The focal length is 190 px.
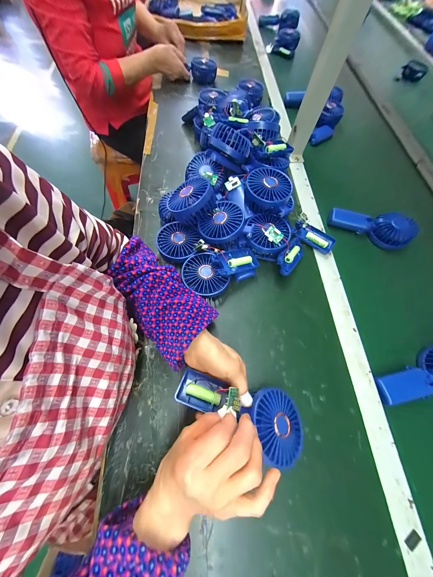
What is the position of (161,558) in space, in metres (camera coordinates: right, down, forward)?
(-0.048, 0.236, 0.169)

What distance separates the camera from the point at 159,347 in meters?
0.28

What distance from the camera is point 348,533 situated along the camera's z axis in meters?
0.25

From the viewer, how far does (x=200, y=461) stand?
6.94 inches

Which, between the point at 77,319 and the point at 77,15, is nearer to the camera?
the point at 77,319

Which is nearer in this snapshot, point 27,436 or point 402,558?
point 27,436

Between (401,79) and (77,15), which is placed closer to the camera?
(77,15)

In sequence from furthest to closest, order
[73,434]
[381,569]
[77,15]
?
[77,15] > [381,569] > [73,434]

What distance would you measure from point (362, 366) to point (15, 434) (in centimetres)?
45.2

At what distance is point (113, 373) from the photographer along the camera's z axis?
0.709 ft

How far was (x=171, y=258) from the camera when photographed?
0.36 metres

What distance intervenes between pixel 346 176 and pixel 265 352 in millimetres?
737

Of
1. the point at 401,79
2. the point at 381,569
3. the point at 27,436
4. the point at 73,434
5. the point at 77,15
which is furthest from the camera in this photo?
the point at 401,79

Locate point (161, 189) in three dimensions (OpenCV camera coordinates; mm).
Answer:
(-132, -238, 466)

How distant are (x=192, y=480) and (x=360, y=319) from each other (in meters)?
0.58

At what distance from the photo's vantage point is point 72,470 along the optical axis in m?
0.18

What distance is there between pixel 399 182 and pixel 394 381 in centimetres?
67.6

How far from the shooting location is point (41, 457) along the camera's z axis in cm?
15.1

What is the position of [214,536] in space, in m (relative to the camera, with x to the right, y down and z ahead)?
(-0.003, 0.327, 0.254)

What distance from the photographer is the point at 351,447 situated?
0.30 metres

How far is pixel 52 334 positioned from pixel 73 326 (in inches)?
0.67

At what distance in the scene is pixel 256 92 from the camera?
576 millimetres
